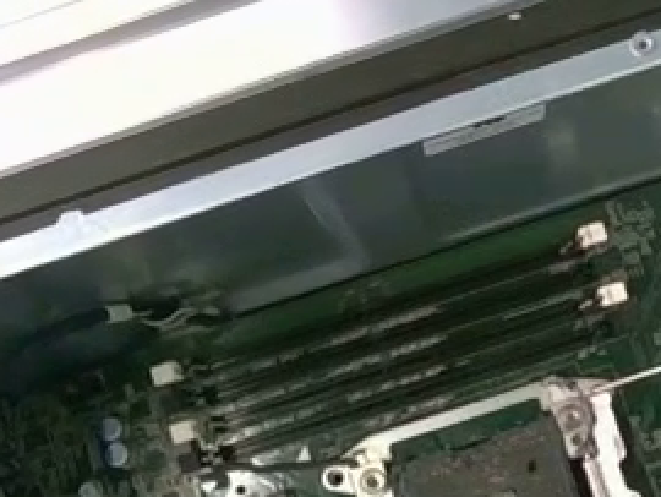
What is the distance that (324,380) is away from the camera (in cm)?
33.1

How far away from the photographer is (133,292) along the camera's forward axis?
0.29m

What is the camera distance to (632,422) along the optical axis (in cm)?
31.4

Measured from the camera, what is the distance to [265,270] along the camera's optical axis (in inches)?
12.30

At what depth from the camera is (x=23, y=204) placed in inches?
7.82

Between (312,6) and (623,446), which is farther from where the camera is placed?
(312,6)

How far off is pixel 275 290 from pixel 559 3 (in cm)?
17.2

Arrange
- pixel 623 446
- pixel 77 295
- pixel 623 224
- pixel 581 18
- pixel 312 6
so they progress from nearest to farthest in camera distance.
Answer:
pixel 581 18 < pixel 77 295 < pixel 623 446 < pixel 623 224 < pixel 312 6

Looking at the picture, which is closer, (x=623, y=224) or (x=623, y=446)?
(x=623, y=446)

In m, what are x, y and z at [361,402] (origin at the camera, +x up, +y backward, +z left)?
(-0.052, -0.328, -0.010)

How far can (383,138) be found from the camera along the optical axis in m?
0.19

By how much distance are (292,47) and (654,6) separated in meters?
0.21

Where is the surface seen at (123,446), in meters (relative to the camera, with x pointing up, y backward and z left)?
(-0.067, -0.333, 0.069)

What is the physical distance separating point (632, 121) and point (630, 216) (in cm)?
7.7

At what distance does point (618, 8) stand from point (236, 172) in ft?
0.26

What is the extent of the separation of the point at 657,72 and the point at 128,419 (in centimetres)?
22.2

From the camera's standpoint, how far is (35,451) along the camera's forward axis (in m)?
0.34

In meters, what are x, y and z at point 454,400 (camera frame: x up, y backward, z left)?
(-0.051, -0.323, -0.042)

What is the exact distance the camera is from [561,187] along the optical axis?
0.31 meters

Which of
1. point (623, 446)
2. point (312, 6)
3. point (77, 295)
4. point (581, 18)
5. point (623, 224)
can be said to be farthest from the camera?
point (312, 6)

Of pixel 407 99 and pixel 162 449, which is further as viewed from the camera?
pixel 162 449

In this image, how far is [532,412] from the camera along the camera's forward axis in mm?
318
